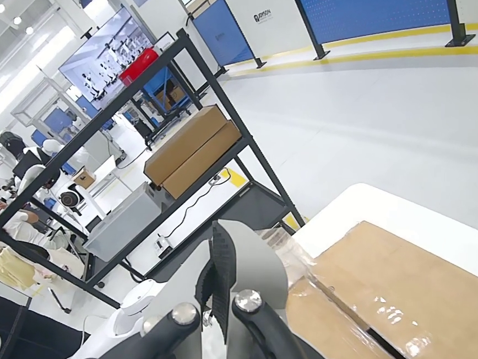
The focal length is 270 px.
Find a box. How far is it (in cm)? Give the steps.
Location: (226, 138)
Endpoints: (168, 192), (236, 128)
Span in pixels = √((236 - 168)² + (192 - 128)²) = 93 px
Actual span ≈ 29.2 cm
Depth = focal length · actual span / span in pixels = 270 · 29.2 / 93 = 84.8 cm
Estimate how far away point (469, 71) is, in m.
1.303
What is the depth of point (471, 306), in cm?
25.3
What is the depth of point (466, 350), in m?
0.234
